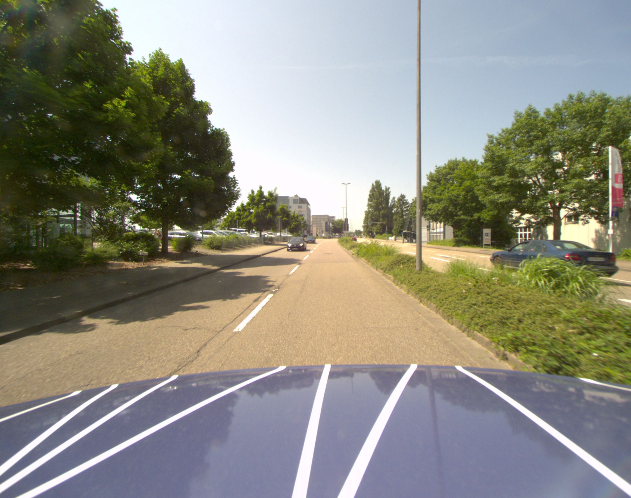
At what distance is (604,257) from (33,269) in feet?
58.5

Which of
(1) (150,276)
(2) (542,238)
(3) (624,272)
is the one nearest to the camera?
(3) (624,272)

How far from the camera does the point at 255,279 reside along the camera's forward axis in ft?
33.5

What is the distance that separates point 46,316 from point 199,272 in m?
5.70

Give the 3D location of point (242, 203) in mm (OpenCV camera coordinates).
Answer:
(-9680, -6119, 34610)

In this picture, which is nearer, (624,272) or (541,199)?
(624,272)

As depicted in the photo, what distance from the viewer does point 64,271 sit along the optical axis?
9588mm

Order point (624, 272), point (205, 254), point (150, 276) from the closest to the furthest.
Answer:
point (624, 272), point (150, 276), point (205, 254)

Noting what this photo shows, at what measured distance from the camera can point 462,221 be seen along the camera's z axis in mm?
44564

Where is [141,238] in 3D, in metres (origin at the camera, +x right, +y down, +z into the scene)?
(-10.17, -0.63, 15.52)

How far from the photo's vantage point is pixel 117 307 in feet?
21.0

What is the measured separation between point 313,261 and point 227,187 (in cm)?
664

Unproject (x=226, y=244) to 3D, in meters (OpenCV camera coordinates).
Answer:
(-7.93, -0.47, 23.40)

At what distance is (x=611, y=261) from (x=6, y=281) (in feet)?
56.1

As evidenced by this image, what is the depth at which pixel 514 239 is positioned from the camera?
41.1 meters

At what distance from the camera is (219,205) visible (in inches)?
572

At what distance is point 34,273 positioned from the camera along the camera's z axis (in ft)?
31.1

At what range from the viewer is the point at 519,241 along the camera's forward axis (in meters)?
40.0

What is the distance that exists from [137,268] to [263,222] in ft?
73.8

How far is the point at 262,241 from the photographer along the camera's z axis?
104 ft

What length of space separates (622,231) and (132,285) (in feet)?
132

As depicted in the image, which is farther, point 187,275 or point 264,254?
point 264,254
